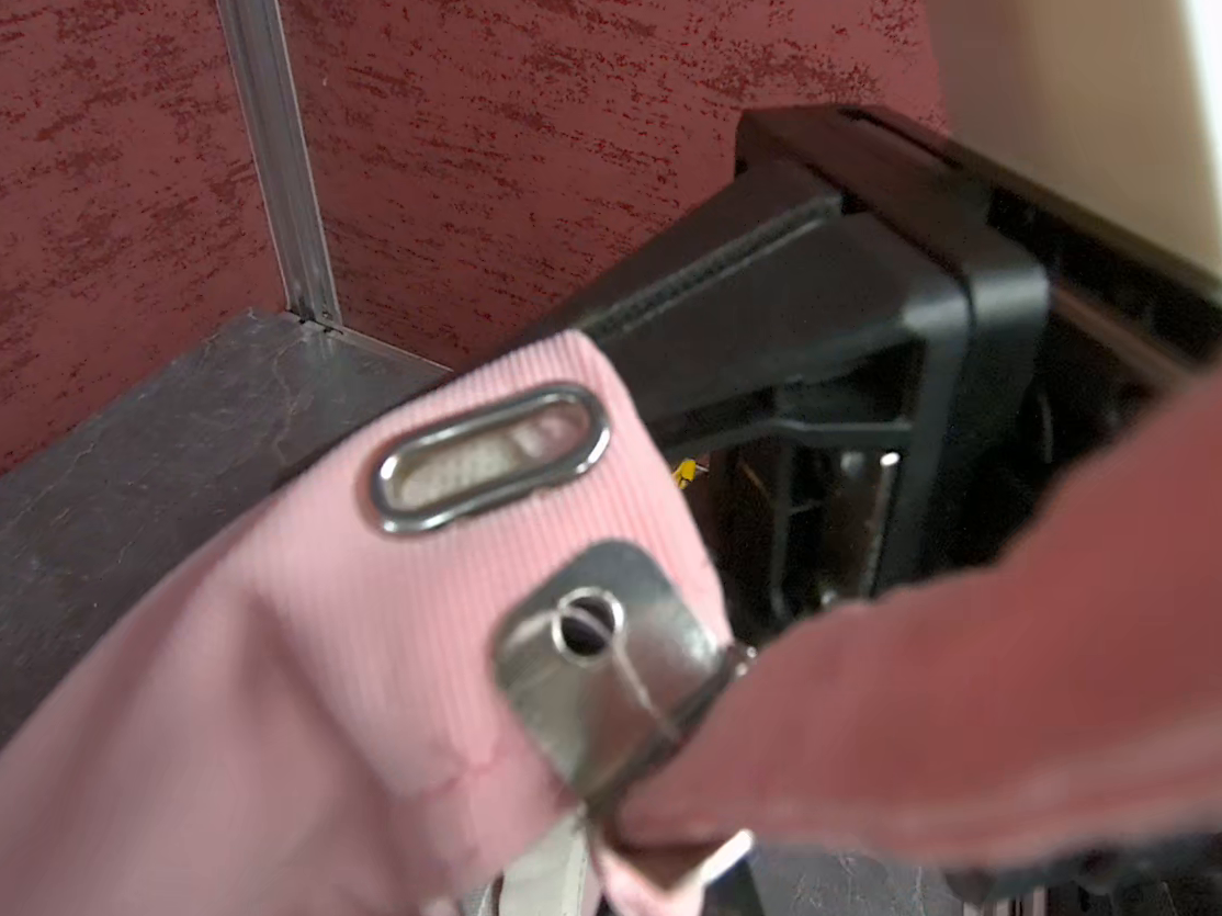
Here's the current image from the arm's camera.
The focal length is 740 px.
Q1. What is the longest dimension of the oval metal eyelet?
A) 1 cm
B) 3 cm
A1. B

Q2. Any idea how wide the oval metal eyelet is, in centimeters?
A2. 1 cm

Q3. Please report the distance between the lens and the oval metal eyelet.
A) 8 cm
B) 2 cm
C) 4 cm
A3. A

